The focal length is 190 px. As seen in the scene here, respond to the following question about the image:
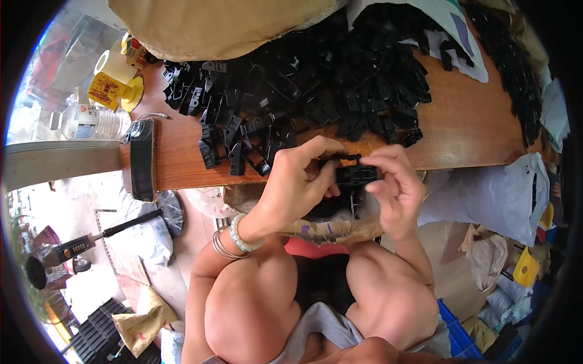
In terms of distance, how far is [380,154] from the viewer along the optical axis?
17.9 cm

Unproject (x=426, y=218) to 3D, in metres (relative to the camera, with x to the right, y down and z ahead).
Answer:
(0.682, 0.185, 0.728)

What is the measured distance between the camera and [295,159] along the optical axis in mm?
176

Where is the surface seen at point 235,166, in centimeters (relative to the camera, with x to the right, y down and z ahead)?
(-7.8, -2.1, 26.5)

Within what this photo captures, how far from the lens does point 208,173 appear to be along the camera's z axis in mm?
291

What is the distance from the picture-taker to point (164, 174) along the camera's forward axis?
296 mm

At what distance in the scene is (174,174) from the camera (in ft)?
0.97

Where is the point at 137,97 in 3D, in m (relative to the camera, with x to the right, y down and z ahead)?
(-0.331, -0.183, 0.276)

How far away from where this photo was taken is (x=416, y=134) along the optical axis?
23.9cm

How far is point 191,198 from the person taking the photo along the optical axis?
61.4cm

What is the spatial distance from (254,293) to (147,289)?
5.380ft

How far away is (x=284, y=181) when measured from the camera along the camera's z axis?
0.589 feet

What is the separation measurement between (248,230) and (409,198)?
0.18 meters

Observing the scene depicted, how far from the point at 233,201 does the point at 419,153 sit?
33.6 cm

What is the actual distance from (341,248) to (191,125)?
1.649 ft

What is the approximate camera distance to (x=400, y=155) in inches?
6.78
